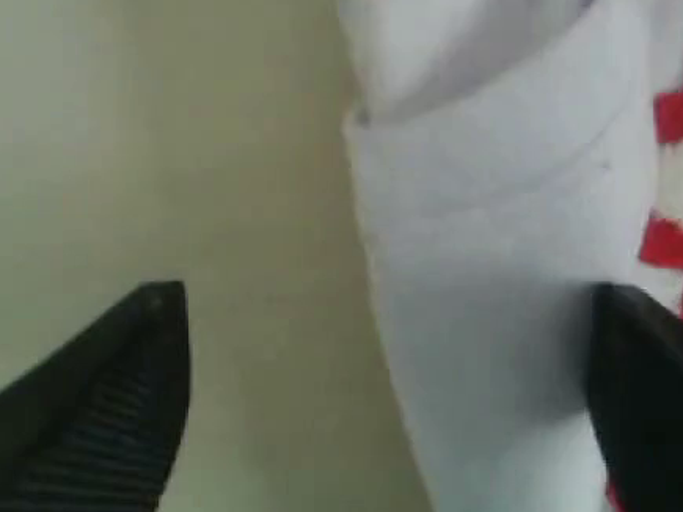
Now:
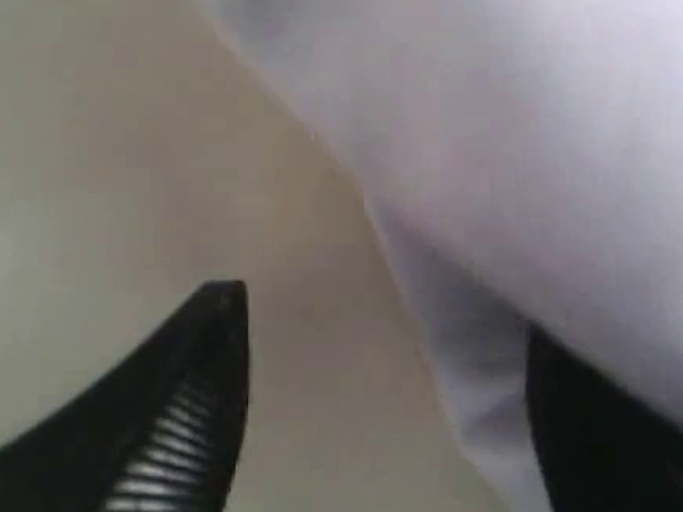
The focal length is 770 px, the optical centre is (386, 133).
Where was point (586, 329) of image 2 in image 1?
on the gripper
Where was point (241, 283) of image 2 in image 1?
on the gripper
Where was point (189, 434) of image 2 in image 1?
on the gripper
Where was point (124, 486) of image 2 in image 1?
on the gripper
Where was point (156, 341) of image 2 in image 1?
on the gripper
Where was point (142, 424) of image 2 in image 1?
on the gripper
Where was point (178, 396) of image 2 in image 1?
on the gripper
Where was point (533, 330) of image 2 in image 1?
on the gripper
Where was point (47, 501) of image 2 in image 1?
on the gripper
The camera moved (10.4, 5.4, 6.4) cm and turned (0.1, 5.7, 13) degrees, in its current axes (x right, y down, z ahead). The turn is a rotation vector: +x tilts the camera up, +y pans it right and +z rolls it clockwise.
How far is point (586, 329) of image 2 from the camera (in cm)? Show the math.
In image 1: it moves with the camera, so can't triangulate
Estimated depth ≈ 10.0 cm
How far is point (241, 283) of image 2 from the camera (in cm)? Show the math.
In image 1: it moves with the camera, so can't triangulate
Estimated depth ≈ 11.4 cm
